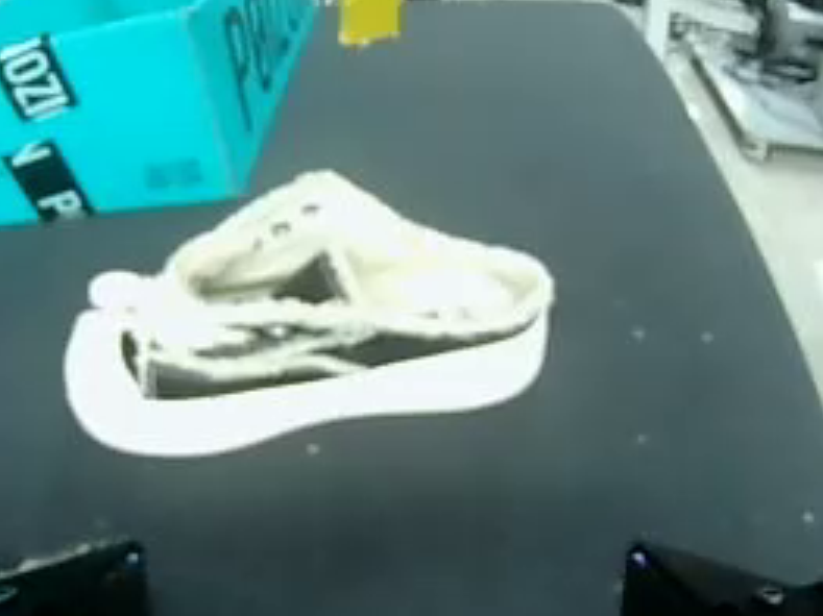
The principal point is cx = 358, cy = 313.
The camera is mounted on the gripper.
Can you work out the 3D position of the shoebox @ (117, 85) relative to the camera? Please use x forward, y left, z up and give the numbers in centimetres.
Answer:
(41.2, 18.4, 16.6)
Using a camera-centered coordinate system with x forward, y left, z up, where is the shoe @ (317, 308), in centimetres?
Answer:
(27.9, 2.7, 0.7)
